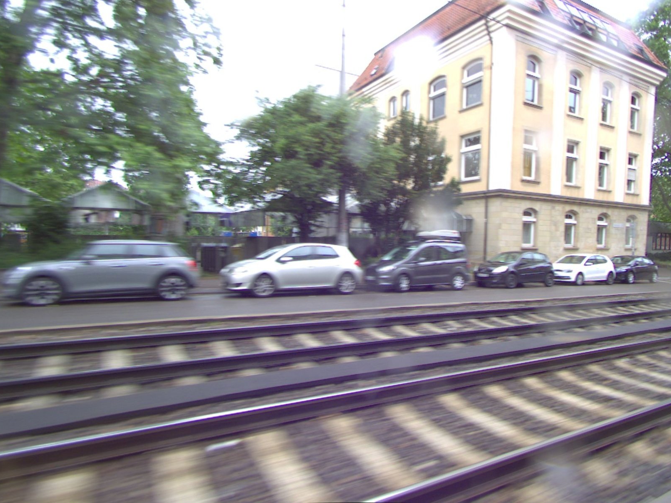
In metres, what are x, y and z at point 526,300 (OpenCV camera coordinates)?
(5.13, 1.27, 10.73)

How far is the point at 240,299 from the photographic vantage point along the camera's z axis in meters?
10.6

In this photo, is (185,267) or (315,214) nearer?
(185,267)

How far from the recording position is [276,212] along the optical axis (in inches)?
698

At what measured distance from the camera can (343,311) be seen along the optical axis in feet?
27.0

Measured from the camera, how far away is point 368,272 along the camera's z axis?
1389 cm

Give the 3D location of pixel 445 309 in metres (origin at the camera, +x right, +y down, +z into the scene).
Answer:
(2.31, 1.18, 8.50)

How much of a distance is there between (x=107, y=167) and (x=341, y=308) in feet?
27.2

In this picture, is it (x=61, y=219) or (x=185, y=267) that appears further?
(x=61, y=219)

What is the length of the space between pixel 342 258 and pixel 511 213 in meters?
14.1

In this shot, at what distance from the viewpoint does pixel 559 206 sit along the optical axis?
2470 centimetres

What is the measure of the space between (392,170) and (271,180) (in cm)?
517

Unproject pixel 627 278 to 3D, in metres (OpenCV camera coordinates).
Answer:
(15.14, 1.34, 20.47)

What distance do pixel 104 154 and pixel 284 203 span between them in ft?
19.9

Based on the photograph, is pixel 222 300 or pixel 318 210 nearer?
pixel 222 300

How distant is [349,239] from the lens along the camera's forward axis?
21292 millimetres

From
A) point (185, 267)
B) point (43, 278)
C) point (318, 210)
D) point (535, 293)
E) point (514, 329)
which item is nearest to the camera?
point (514, 329)

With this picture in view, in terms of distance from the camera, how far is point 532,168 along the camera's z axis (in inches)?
937

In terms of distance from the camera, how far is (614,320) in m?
8.54

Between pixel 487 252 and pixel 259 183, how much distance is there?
1352cm

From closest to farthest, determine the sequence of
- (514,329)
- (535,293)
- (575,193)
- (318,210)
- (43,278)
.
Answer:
1. (514,329)
2. (43,278)
3. (535,293)
4. (318,210)
5. (575,193)

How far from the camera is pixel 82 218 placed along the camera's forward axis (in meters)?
19.4

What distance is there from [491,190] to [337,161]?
1065 cm
